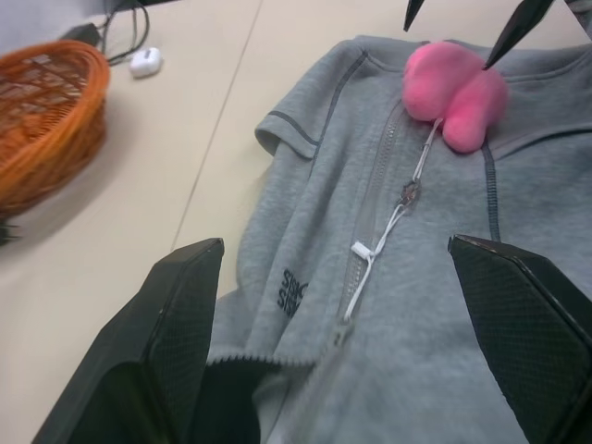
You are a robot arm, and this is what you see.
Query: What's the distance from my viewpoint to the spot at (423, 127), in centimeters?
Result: The spot at (423, 127) sits about 26.8 cm away.
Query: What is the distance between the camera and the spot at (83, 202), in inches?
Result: About 14.5 in from the camera.
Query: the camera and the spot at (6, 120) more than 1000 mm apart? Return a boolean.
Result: false
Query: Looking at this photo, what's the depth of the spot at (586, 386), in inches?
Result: Approximately 2.2 in.
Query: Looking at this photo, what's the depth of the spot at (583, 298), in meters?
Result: That's 0.064 m.
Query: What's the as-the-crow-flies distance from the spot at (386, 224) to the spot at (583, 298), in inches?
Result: 6.5 in
